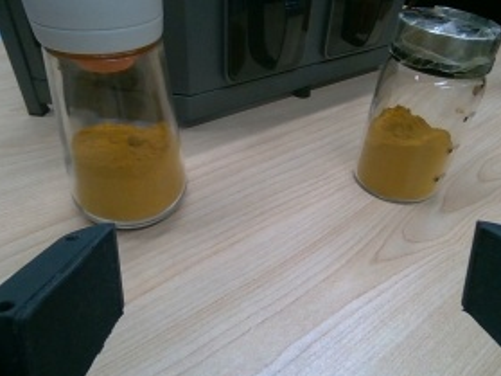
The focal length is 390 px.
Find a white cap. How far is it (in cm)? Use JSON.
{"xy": [79, 26], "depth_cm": 14.9}
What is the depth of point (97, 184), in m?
0.20
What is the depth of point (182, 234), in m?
0.22
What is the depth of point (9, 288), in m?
0.07
